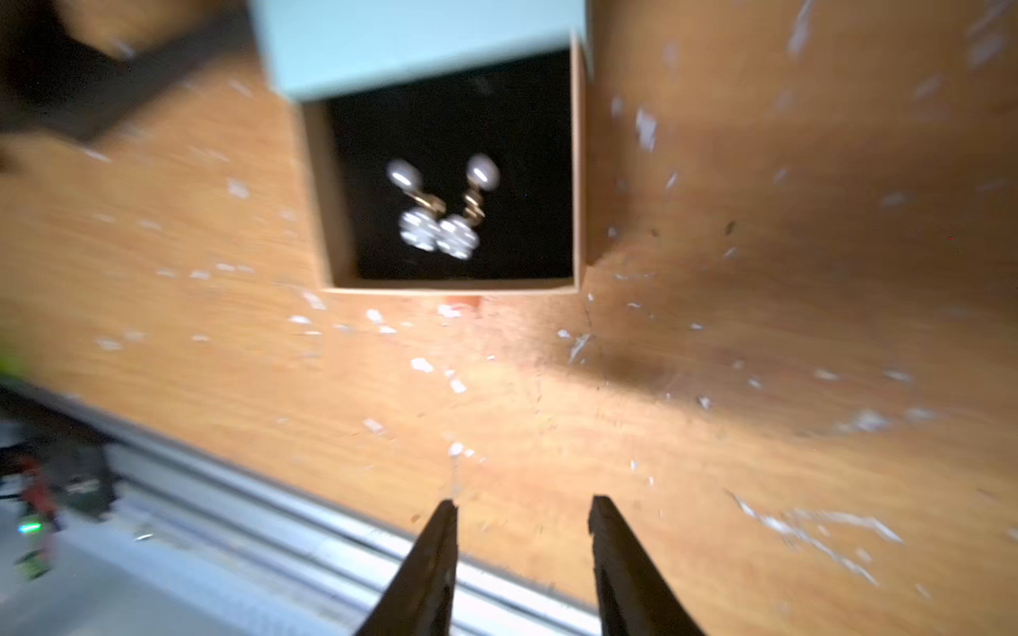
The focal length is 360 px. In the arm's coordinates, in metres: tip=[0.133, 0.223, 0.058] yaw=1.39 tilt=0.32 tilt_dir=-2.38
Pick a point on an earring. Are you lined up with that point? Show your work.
Earring: pixel (457, 241)
Where the gripper would land: (560, 408)
Gap right in the picture ~ -0.032 m
Gap up in the picture ~ 0.065 m
Picture right, in the arm's axes = (cos(yaw), sin(yaw)) = (cos(1.39), sin(1.39)) = (0.180, 0.984)
Picture up, in the arm's axes = (-sin(yaw), cos(yaw)) = (-0.984, 0.180)
Move = gap right * picture right + gap up * picture up = -0.032 * (0.180, 0.984) + 0.065 * (-0.984, 0.180) = (-0.070, -0.020) m
Goal = tip + move = (0.133, 0.223) + (-0.070, -0.020) = (0.063, 0.203) m
Length of the move = sqrt((-0.070)**2 + (-0.020)**2) = 0.073 m
Lined up (within 0.02 m)? 0.073 >= 0.02, so no
